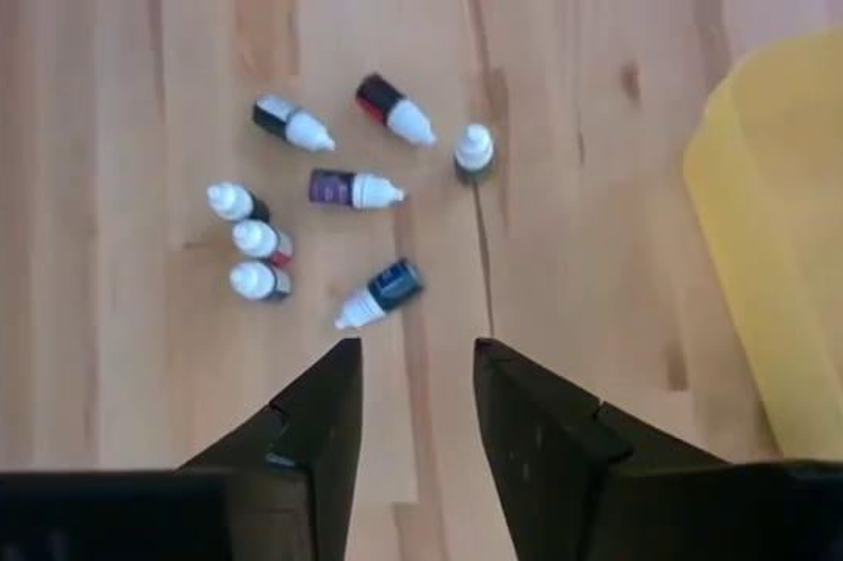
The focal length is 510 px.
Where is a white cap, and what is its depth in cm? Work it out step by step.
Location: (473, 149)
Endpoints: (473, 124), (473, 170)
Size in the image = 170 − 124 = 46 px
True size ≈ 2.0 cm
Distance from the camera = focal length × true size ÷ size in the image = 510 × 2.0 ÷ 46 = 22.2 cm
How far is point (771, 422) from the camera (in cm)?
22.5
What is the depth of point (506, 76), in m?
0.268
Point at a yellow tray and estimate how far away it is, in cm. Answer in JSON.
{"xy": [784, 155], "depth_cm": 23.8}
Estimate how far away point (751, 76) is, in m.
0.225
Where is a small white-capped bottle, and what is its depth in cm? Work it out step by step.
Location: (282, 118)
Endpoints: (253, 104), (335, 144)
Size in the image = √((335 − 253)² + (144 − 104)²) = 91 px
True size ≈ 4.9 cm
Distance from the camera = focal length × true size ÷ size in the image = 510 × 4.9 ÷ 91 = 27.5 cm
